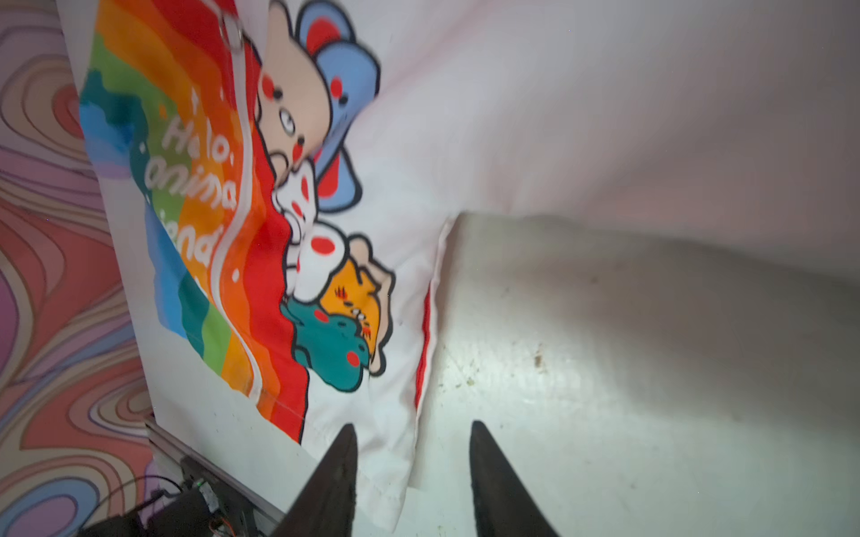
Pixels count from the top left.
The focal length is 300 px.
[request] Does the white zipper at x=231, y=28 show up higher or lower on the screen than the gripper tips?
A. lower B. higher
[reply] B.
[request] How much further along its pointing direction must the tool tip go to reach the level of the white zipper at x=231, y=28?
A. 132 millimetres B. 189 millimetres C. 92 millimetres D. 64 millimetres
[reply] B.
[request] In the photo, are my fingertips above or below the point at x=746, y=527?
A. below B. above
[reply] B.
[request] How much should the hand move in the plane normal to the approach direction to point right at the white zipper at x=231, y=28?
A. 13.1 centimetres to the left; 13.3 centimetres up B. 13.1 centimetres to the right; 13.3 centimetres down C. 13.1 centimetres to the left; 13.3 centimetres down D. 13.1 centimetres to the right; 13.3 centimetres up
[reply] A.
